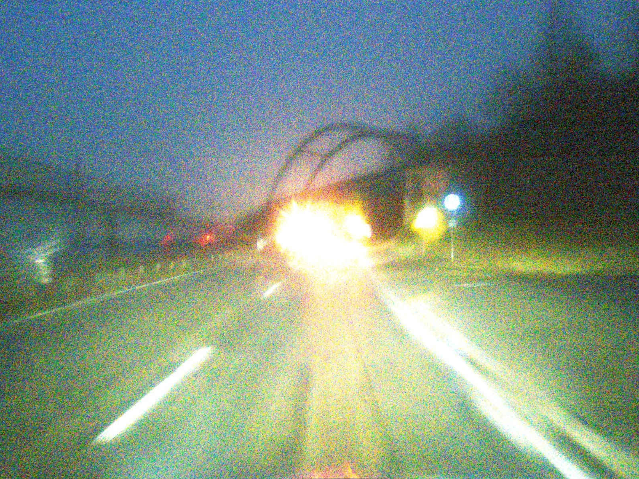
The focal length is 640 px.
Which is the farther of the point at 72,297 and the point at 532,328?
the point at 72,297

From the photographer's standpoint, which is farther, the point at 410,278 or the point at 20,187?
the point at 20,187

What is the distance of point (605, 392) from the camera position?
6.24 meters

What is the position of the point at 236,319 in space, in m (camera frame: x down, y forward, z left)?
(1.52, 12.86, 1.64)

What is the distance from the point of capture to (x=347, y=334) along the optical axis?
10.7 m

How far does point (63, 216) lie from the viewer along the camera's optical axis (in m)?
60.5

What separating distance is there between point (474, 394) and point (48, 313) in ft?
30.5

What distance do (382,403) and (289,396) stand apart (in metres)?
1.04

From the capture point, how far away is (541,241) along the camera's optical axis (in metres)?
24.4

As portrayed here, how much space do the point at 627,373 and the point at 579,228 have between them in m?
17.8

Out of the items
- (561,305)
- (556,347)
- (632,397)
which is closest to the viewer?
(632,397)

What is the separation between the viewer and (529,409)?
6.29 meters

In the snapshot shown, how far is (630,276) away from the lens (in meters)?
17.3

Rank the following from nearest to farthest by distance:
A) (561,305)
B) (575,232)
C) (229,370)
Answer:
(229,370) < (561,305) < (575,232)

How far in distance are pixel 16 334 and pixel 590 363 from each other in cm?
863

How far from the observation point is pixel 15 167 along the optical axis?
50.2 metres

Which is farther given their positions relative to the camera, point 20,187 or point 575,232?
point 20,187

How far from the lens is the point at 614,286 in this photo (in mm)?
17687

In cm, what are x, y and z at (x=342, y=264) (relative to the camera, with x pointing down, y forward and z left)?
(96, 2604, -95)

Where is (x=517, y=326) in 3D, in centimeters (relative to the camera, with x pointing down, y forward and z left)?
(137, 1056, -327)

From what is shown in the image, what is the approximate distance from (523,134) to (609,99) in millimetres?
12809

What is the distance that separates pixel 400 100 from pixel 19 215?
32.1m

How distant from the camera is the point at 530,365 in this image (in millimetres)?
7744
